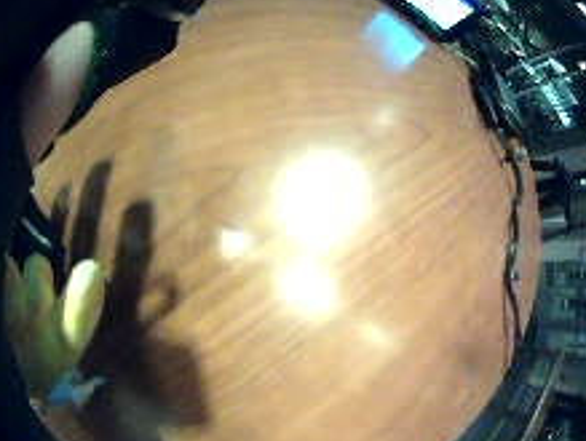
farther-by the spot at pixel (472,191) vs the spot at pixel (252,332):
5.5 cm
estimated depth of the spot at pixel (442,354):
9.6 cm
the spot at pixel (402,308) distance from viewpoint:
9.6 cm
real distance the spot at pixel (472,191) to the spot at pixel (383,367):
14.7 cm
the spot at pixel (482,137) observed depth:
16.1 cm
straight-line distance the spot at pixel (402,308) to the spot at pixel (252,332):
7.5 cm
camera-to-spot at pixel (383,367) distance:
8.6 cm
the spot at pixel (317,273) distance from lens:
9.0 cm
